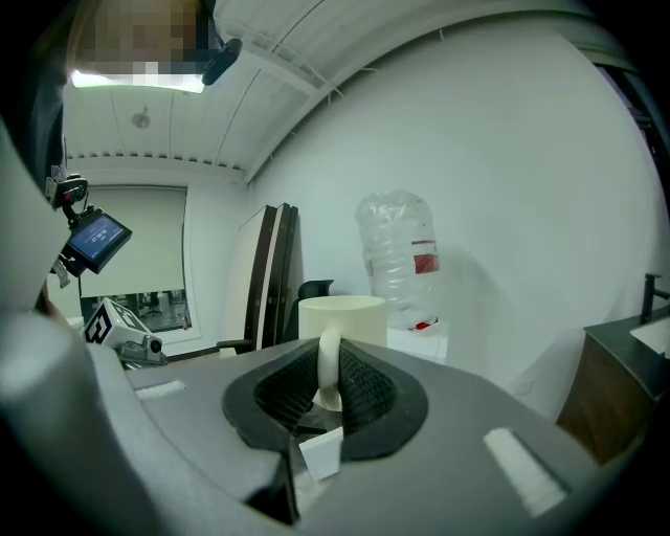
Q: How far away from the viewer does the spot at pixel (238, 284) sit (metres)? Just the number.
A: 1.32
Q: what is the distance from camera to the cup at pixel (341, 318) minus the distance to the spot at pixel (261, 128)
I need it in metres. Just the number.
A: -1.26
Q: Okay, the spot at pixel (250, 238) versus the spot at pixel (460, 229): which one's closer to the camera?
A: spot at pixel (460, 229)
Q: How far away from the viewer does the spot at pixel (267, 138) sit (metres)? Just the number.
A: 1.56
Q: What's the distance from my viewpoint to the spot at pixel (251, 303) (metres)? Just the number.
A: 1.12
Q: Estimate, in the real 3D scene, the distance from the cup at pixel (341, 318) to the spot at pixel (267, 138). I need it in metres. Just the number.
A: 2.32
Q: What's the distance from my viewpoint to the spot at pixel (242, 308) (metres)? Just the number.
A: 1.14
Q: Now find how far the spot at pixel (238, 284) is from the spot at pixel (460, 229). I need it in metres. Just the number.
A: 1.67
